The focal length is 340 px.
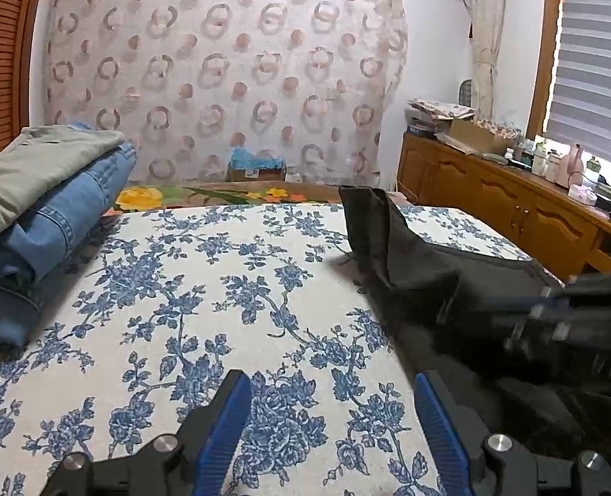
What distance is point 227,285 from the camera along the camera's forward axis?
0.25m

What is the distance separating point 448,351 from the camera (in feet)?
0.60

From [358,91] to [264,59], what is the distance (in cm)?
61.4

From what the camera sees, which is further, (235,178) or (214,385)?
(235,178)

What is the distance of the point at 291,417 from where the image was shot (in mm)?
152

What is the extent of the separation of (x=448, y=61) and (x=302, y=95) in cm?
109.7

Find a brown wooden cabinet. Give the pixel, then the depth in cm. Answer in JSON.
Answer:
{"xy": [507, 197], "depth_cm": 133.8}

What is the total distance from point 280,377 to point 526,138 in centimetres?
204.7

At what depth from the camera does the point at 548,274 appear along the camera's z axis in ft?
0.99

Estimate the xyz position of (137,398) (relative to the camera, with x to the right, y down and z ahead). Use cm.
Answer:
(-9.2, 7.7, 15.0)

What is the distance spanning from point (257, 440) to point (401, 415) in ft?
0.25

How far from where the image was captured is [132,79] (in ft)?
5.21

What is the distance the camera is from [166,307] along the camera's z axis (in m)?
0.22

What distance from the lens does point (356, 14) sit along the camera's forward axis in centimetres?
170.9

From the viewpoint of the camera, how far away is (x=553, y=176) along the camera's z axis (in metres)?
1.31

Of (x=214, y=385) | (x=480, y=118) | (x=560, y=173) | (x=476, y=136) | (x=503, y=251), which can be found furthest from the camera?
(x=480, y=118)

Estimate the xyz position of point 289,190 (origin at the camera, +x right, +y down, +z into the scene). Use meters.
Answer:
(-0.069, -0.244, 1.398)

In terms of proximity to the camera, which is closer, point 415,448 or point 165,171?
point 415,448
